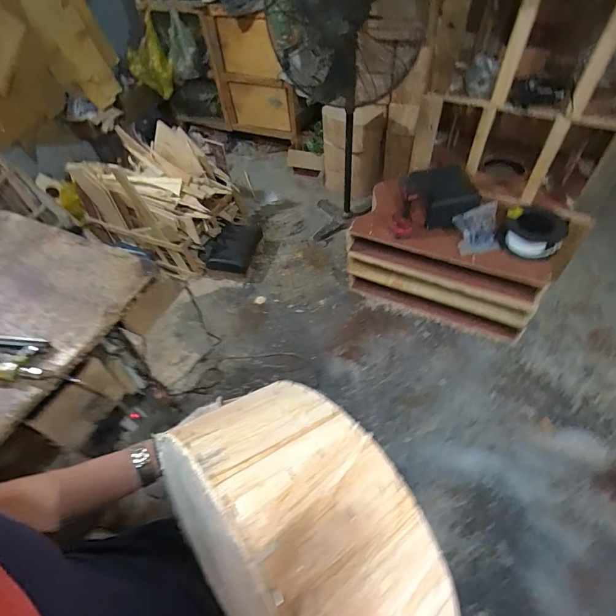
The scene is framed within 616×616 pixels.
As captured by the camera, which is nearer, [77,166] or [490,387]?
[490,387]

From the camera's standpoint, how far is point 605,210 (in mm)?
1817

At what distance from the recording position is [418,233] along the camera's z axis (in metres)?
1.542

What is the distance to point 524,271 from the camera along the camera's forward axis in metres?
1.378

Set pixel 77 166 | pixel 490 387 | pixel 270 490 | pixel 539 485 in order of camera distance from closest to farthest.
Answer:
pixel 270 490, pixel 539 485, pixel 490 387, pixel 77 166

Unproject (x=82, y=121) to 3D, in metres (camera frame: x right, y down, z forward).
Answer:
(-1.301, -1.078, 2.156)

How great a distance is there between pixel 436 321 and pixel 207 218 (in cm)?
117.1

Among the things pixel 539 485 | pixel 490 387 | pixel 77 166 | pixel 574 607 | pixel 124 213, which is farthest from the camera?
pixel 124 213

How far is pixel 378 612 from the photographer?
0.902ft

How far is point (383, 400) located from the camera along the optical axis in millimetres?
1483

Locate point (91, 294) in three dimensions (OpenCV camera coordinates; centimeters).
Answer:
(-54.1, -3.3, 93.5)

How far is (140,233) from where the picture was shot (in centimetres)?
185.4

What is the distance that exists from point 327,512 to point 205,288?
1.756 m

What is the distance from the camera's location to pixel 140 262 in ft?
3.297

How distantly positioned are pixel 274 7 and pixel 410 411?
1833 mm

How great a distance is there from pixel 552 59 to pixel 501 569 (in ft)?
5.795

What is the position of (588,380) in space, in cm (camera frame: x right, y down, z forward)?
(108.9, 28.3, 145.3)

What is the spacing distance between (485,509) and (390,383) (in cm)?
52.2

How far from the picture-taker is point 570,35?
1.303 metres

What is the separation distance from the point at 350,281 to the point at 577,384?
3.312 ft

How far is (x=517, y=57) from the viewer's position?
4.045ft

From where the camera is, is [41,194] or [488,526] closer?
[488,526]

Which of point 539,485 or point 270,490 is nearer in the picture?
point 270,490
